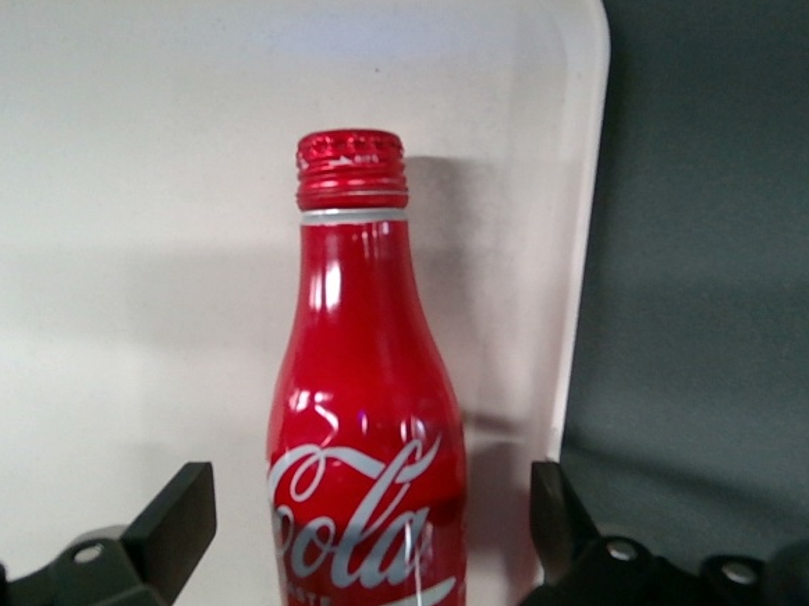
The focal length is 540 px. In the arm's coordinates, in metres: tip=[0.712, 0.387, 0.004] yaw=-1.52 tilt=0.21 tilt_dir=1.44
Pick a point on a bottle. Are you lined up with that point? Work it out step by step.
Bottle: at (365, 428)
Going straight down, the gripper lands at: (366, 472)
Gap right in the picture: about 0.007 m
Gap up in the picture: about 0.024 m
Picture right, in the arm's axes = (cos(yaw), sin(yaw)) = (cos(-1.52), sin(-1.52)) = (0.051, -0.999)
Picture up, in the arm's axes = (-sin(yaw), cos(yaw)) = (0.999, 0.051)
Move = gap right * picture right + gap up * picture up = 0.007 * (0.051, -0.999) + 0.024 * (0.999, 0.051) = (0.024, -0.006) m
Goal = tip + move = (0.712, 0.387) + (0.024, -0.006) = (0.736, 0.381) m
Distance to move = sqrt(0.024^2 + (-0.006)^2) = 0.025 m
Lined up (within 0.02 m)? 0.025 >= 0.02, so no
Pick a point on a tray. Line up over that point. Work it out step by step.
Tray: at (116, 162)
Going straight down, the gripper lands at: (366, 472)
Gap right in the picture: about -0.097 m
Gap up in the picture: about 0.097 m
Picture right, in the arm's axes = (cos(yaw), sin(yaw)) = (cos(-1.52), sin(-1.52)) = (0.051, -0.999)
Picture up, in the arm's axes = (-sin(yaw), cos(yaw)) = (0.999, 0.051)
Move = gap right * picture right + gap up * picture up = -0.097 * (0.051, -0.999) + 0.097 * (0.999, 0.051) = (0.092, 0.102) m
Goal = tip + move = (0.712, 0.387) + (0.092, 0.102) = (0.804, 0.489) m
Distance to move = sqrt(0.092^2 + 0.102^2) = 0.137 m
Already lined up (within 0.02 m)? 0.137 >= 0.02, so no
